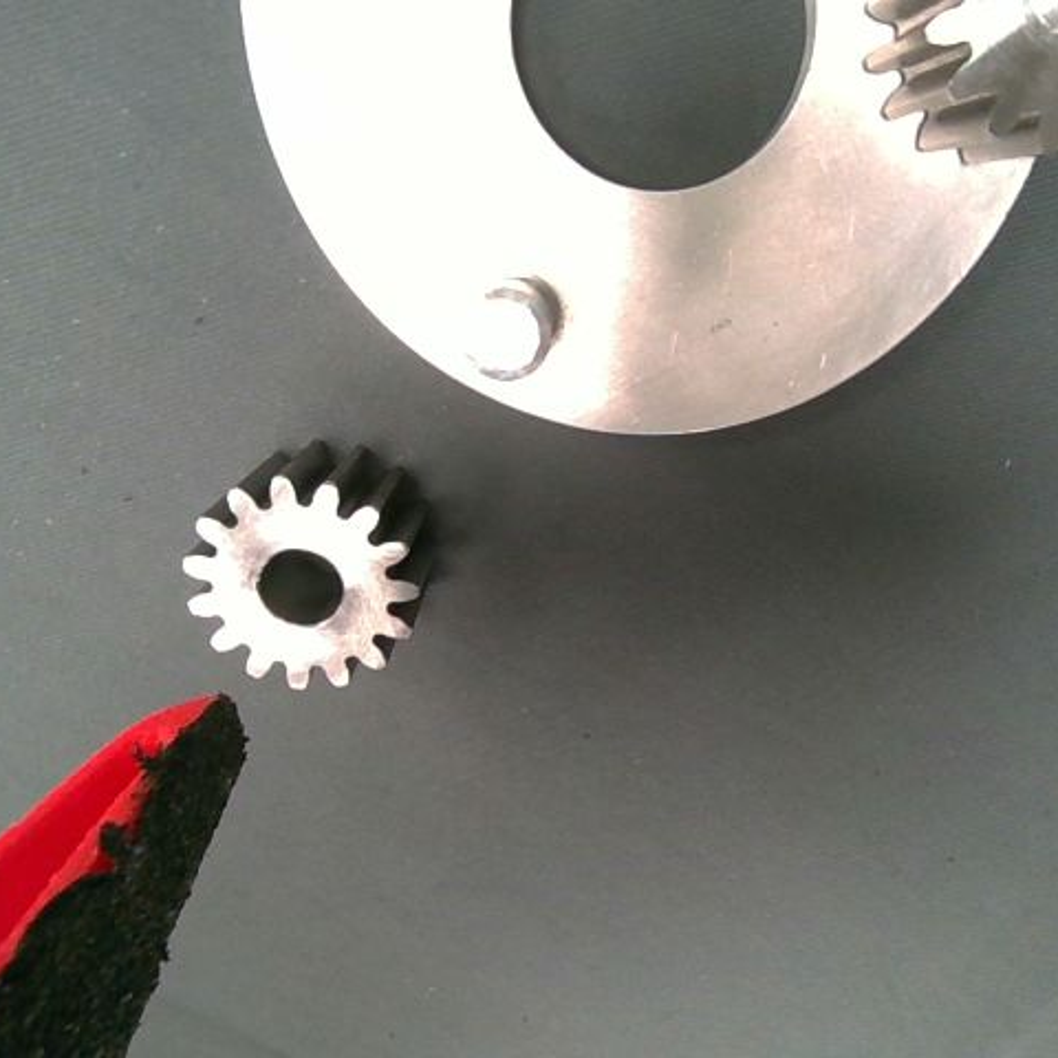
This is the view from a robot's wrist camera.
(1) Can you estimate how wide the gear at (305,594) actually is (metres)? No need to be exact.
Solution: 0.04 m
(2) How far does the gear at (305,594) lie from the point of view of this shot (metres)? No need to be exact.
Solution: 0.15 m
